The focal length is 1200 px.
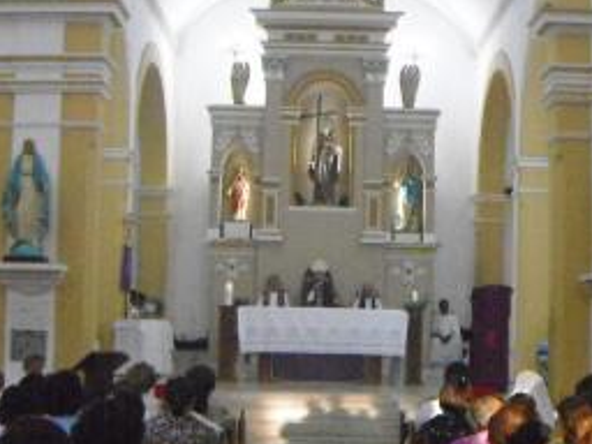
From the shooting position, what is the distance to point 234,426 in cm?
738

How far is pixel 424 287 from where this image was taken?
1689cm

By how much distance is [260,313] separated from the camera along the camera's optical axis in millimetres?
14038

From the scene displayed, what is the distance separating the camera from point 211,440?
229 inches

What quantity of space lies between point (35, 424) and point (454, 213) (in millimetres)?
15756

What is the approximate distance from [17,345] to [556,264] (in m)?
4.68

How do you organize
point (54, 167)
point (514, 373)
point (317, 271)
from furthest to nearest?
point (317, 271), point (514, 373), point (54, 167)

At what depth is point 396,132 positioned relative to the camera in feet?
57.4

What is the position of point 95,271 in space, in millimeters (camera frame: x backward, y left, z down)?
(-10785, 1784, 447)

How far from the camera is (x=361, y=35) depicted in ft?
55.8

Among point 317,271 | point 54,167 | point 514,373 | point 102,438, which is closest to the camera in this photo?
point 102,438

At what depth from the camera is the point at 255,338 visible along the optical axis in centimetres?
1400

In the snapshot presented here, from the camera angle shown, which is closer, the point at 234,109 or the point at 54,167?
the point at 54,167

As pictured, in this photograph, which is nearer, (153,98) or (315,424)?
(315,424)

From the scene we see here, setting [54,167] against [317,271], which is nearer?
[54,167]

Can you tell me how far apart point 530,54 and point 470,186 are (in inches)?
193

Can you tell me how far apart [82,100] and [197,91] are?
8240mm

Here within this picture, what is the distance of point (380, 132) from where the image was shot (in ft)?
56.3

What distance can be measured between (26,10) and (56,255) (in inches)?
84.3

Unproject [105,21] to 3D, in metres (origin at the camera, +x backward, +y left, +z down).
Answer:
(-10.59, 1.66, -1.74)

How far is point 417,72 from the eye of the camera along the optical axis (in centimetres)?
1775

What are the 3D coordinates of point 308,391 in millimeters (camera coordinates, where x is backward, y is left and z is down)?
(-12925, -139, 1843)

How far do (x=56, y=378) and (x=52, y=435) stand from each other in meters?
2.18
